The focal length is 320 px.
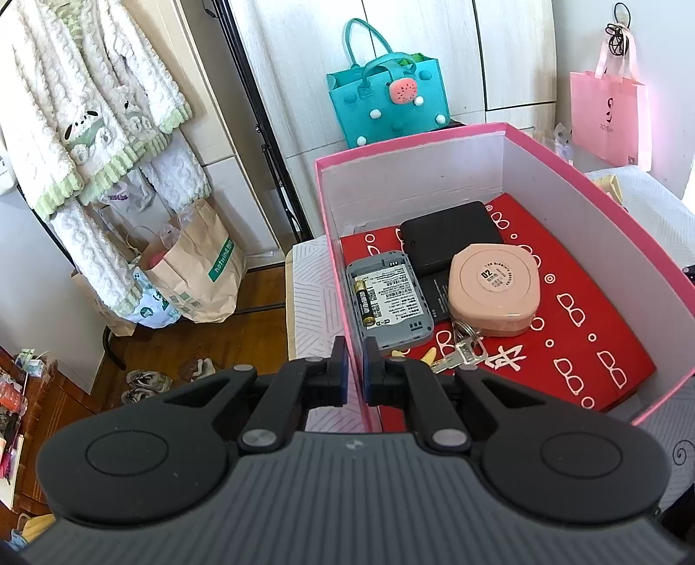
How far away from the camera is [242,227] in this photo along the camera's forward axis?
4.109ft

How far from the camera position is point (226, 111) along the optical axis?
0.971 m

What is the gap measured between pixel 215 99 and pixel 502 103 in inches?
39.11

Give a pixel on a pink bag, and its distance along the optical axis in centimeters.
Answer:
(608, 117), 65.7 centimeters

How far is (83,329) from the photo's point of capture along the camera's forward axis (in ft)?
3.303

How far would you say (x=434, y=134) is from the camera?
0.951 ft

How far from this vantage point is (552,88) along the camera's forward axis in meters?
0.922

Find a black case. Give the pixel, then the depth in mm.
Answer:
(449, 239), 290 mm

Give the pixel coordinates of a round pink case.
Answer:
(493, 291)

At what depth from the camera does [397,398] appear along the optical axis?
9.7cm

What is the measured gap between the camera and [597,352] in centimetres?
18.2

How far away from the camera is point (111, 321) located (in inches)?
41.84

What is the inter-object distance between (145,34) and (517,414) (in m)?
1.190

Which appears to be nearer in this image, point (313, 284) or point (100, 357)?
point (313, 284)

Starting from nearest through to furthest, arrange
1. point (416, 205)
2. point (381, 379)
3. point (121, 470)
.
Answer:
point (121, 470) → point (381, 379) → point (416, 205)

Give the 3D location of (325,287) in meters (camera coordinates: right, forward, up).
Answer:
(-0.027, 0.322, -0.018)

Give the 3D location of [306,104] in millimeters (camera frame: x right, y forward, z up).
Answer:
(-139, 878, 495)

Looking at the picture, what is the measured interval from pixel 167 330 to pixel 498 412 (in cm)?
148.9

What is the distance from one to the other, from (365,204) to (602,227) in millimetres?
228

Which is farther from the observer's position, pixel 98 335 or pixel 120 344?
pixel 120 344
